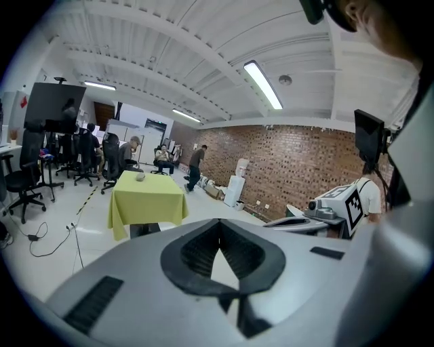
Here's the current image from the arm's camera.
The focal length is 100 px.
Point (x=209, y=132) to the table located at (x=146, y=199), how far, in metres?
roughly 4.170 m
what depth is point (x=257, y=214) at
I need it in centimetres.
roughly 240.7 cm
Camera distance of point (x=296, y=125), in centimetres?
roughly 197.7 cm
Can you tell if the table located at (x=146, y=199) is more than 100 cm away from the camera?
nope
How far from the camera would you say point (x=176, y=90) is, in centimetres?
roughly 232.2 cm
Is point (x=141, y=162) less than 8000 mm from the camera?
yep
